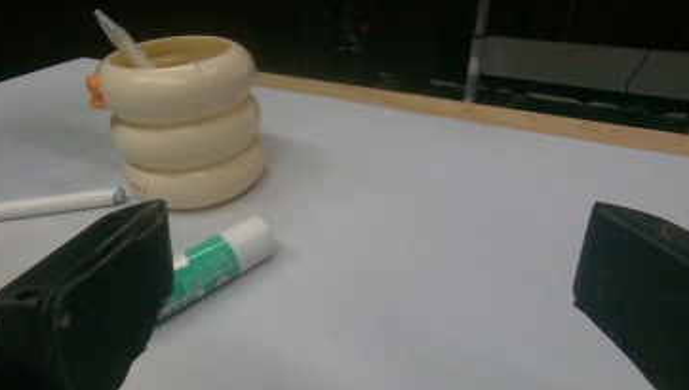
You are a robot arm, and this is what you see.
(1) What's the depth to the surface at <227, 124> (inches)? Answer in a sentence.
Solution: The distance from the camera to the surface at <227, 124> is 10.3 in.
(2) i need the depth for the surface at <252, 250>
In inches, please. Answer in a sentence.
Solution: The range from the camera to the surface at <252, 250> is 9.0 in.
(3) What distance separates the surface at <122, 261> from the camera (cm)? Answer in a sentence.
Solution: The estimated depth of the surface at <122, 261> from the camera is 6.7 cm.
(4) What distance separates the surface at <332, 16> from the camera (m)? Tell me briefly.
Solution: The surface at <332, 16> sits 1.718 m from the camera.
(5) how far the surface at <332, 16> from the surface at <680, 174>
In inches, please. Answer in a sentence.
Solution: The direct distance between the surface at <332, 16> and the surface at <680, 174> works out to 63.4 in.
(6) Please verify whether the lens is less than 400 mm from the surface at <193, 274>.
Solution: yes
